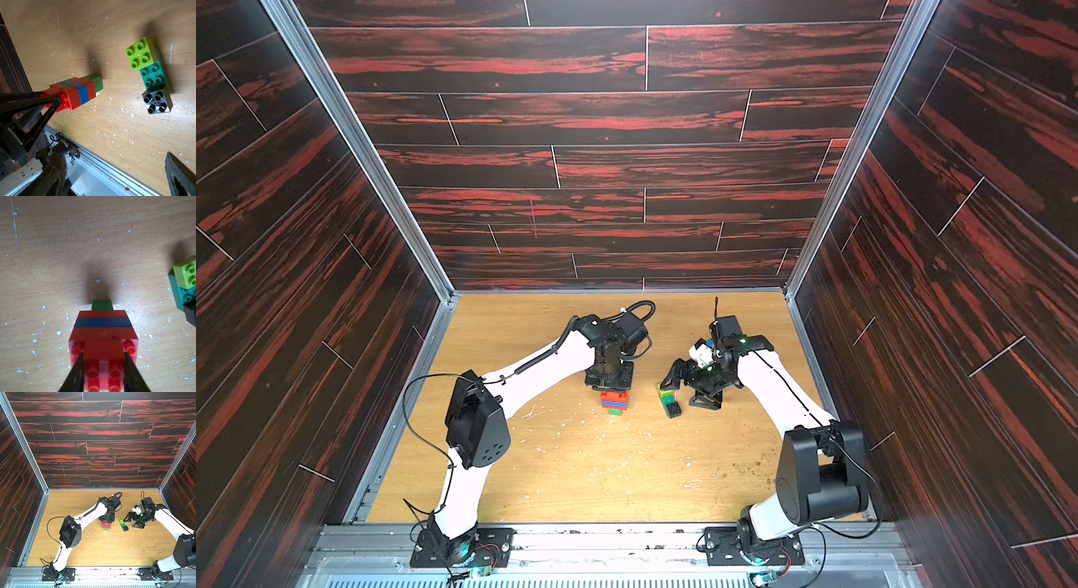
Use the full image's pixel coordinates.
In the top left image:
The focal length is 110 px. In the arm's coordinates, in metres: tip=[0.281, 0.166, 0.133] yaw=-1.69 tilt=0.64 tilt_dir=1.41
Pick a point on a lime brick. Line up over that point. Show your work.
Lime brick: pixel (140, 53)
Going straight down, the gripper lands at: (150, 113)
Offset right in the image ≈ -0.023 m
Offset up in the image ≈ 0.074 m
Image right, in the arm's axes = (cos(yaw), sin(yaw)) = (cos(-1.69), sin(-1.69)) = (-0.119, -0.993)
Image up, in the arm's axes = (-sin(yaw), cos(yaw)) = (0.993, -0.119)
Move = offset right · image right + offset up · image up = -0.023 · (-0.119, -0.993) + 0.074 · (0.993, -0.119) = (0.076, 0.014) m
Goal = tip + move = (0.281, 0.166) + (0.076, 0.014) = (0.357, 0.180) m
Distance to move = √(0.076² + 0.014²) = 0.077 m
Lined up to begin with (within 0.02 m)? 0.077 ≥ 0.02, so no
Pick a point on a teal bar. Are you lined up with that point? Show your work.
Teal bar: pixel (153, 76)
Going straight down, the gripper lands at: (150, 113)
Offset right in the image ≈ -0.009 m, after correcting for the viewing angle (in raw pixels, the point is right of the landing spot)
Offset up in the image ≈ 0.044 m
Image right, in the arm's axes = (cos(yaw), sin(yaw)) = (cos(-1.69), sin(-1.69)) = (-0.119, -0.993)
Image up, in the arm's axes = (-sin(yaw), cos(yaw)) = (0.993, -0.119)
Move = offset right · image right + offset up · image up = -0.009 · (-0.119, -0.993) + 0.044 · (0.993, -0.119) = (0.045, 0.004) m
Goal = tip + move = (0.281, 0.166) + (0.045, 0.004) = (0.326, 0.170) m
Distance to move = √(0.045² + 0.004²) = 0.045 m
Lined up (within 0.02 m)? 0.045 ≥ 0.02, so no
